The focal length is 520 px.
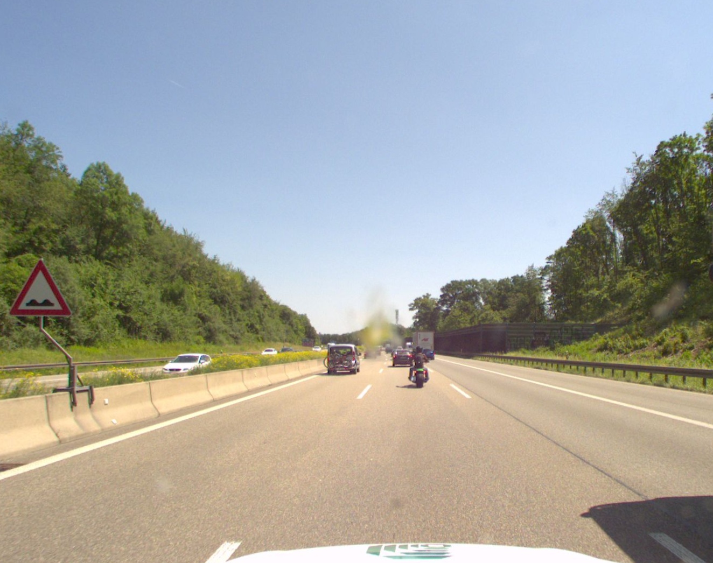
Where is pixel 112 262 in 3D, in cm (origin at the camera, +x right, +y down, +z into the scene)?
(-3149, -199, 7232)

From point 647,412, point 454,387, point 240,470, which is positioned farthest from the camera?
point 454,387

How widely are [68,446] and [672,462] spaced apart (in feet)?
30.2

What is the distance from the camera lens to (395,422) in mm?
10694

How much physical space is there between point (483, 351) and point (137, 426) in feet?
207

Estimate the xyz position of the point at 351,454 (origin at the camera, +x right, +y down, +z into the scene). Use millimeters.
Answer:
(-49, 2539, 7502)

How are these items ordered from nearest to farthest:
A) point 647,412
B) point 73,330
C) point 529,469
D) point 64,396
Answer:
point 529,469 → point 64,396 → point 647,412 → point 73,330

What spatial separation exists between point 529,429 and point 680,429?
9.10 feet

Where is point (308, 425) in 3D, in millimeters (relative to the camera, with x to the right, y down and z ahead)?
(-961, 2964, 10627)

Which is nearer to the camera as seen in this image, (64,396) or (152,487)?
(152,487)

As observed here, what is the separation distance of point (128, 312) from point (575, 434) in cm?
6668

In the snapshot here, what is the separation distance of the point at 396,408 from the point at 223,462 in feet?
22.6

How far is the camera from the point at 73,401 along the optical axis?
9525mm

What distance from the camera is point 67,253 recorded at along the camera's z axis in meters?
66.8

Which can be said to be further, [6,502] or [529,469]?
[529,469]

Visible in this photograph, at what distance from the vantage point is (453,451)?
7.45 metres

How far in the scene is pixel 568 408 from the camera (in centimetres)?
1238

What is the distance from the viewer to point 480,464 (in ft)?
21.3

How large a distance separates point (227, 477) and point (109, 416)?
5462 millimetres

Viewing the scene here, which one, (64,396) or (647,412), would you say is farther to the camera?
(647,412)

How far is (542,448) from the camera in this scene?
24.5 feet

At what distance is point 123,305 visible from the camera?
6314 centimetres

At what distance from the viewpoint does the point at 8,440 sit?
26.2ft
